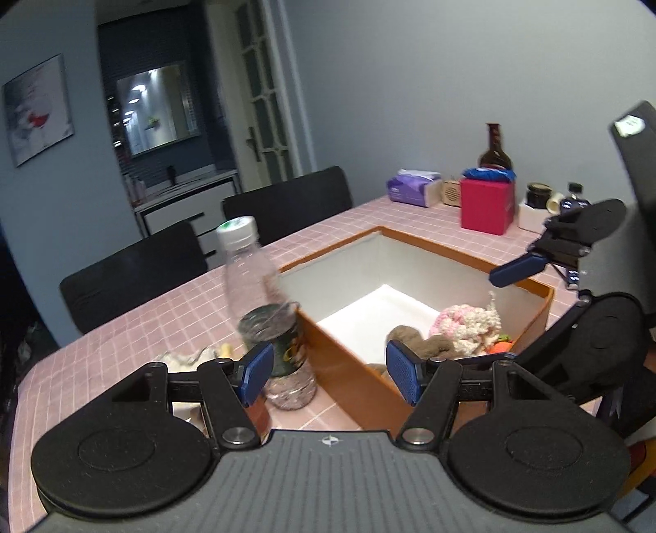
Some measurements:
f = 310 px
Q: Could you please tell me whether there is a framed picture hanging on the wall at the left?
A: Yes, there is.
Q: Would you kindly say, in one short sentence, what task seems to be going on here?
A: A gripper seems to be picking up a bottle, perhaps to tidy up the table.
Q: Distance of the spot at pixel (379, 194) from the lens, in millimeters? Just the number.
A: 1157
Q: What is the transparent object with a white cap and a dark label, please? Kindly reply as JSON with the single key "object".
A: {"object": "plastic bottle"}
Q: How much greater is the camera distance to the red box at (485, 204) than to the brown plush toy at (426, 344), in millimeters? Just the number.
A: 317
